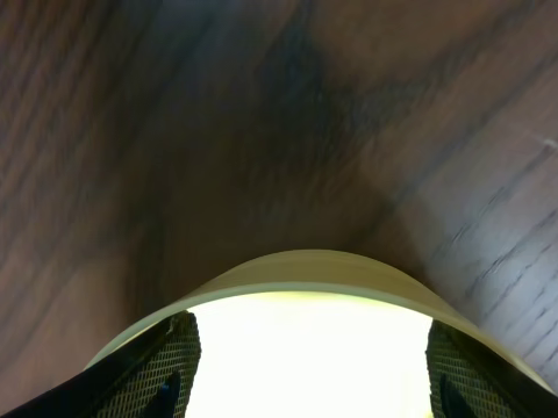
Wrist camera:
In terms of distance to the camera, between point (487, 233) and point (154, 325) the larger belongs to point (487, 233).
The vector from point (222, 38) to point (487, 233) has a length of 9 cm.
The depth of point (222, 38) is 10 cm.
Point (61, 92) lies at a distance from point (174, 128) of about 3 cm.
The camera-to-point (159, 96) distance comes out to 11 cm.
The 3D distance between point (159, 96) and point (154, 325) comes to 6 cm.
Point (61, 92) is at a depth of 11 cm.
